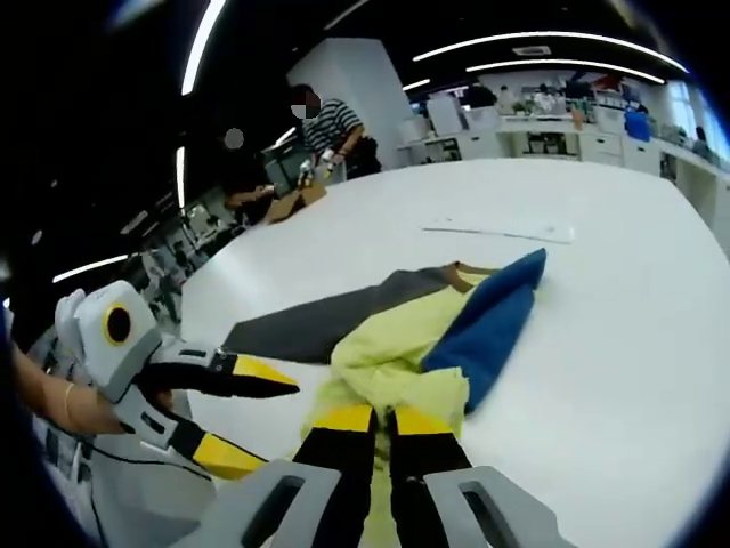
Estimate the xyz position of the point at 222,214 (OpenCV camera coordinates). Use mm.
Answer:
(-3310, -1715, 4211)

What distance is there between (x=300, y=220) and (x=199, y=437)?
1.009 metres

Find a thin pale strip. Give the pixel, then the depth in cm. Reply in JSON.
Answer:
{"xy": [496, 232], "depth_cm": 37.2}

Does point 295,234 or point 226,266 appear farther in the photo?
point 226,266

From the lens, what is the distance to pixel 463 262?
13.61 inches

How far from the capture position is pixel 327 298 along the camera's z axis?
40.5 cm

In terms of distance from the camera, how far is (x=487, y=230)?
1.265ft

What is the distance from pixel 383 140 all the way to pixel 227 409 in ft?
9.684

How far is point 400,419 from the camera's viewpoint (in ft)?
0.299

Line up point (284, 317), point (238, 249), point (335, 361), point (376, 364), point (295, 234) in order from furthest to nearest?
point (238, 249) → point (295, 234) → point (284, 317) → point (335, 361) → point (376, 364)

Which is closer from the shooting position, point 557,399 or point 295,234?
point 557,399

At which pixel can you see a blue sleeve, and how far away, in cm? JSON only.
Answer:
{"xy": [491, 320], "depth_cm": 21.5}

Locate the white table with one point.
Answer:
(640,344)

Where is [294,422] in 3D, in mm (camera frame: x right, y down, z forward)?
(-95, 147, 237)

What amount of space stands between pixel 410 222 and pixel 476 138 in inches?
76.73

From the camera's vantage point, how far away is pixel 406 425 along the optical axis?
86 mm

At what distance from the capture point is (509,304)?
0.220 m

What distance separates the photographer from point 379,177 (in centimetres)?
110.2

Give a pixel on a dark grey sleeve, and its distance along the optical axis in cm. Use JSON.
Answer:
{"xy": [307, 325], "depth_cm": 36.5}

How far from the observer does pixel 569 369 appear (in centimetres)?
16.4

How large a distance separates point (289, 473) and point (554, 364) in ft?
0.752
